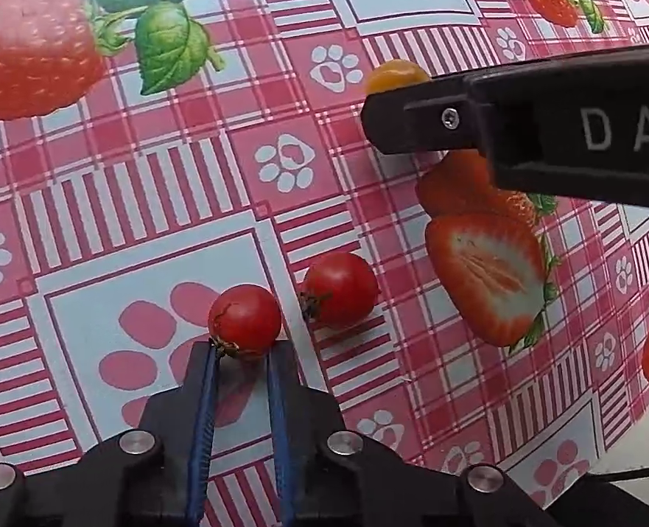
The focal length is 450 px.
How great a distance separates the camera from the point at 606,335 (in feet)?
0.629

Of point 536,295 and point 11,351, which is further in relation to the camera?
point 536,295

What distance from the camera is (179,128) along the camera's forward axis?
0.417 feet

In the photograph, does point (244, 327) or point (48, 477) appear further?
point (244, 327)

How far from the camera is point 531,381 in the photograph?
0.553 ft

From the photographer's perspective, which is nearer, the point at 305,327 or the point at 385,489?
the point at 385,489

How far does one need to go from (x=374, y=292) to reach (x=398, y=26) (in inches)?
4.03

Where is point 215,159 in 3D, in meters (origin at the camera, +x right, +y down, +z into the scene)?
(-0.032, -0.031, 0.131)

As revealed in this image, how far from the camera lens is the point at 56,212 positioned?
11.3 cm

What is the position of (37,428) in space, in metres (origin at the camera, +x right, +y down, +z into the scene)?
(-0.081, 0.050, 0.107)

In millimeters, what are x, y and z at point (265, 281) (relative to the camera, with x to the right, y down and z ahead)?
(-17, 5, 135)

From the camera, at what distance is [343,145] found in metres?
0.147

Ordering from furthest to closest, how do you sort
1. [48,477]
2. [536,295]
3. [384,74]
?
[536,295] > [384,74] > [48,477]

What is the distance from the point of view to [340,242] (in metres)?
0.144

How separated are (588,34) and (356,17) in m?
0.165

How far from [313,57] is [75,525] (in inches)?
5.83

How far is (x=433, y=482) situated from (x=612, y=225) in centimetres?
18.6

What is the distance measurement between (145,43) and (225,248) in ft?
0.233

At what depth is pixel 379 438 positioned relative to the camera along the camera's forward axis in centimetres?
14.5

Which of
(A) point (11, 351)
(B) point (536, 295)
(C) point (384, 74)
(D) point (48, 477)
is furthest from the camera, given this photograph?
(B) point (536, 295)

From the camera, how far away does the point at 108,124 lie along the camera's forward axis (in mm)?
119

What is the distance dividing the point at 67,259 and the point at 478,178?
14.4cm

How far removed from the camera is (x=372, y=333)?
146mm
